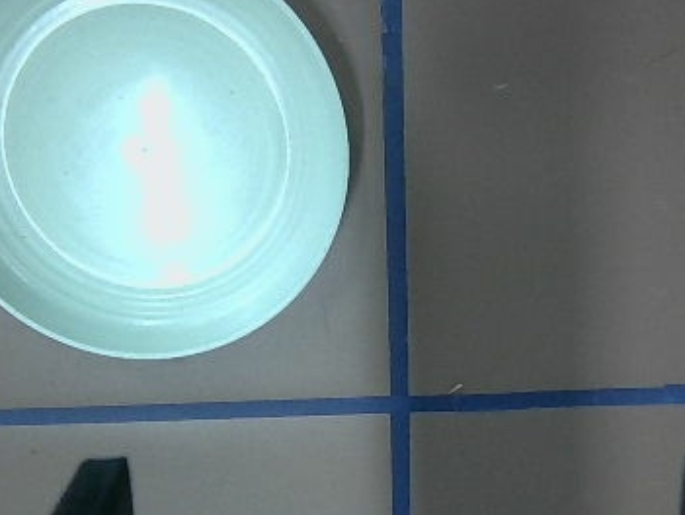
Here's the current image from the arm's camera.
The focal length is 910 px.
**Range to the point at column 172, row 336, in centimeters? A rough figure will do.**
45 centimeters.

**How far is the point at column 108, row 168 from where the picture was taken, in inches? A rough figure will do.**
17 inches.

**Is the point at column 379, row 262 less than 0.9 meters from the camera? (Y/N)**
Y.

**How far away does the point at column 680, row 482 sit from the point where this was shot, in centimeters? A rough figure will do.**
50 centimeters.

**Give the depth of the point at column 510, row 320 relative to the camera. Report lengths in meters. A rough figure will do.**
0.46 meters.

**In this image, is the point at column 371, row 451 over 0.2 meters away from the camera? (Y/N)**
Y.

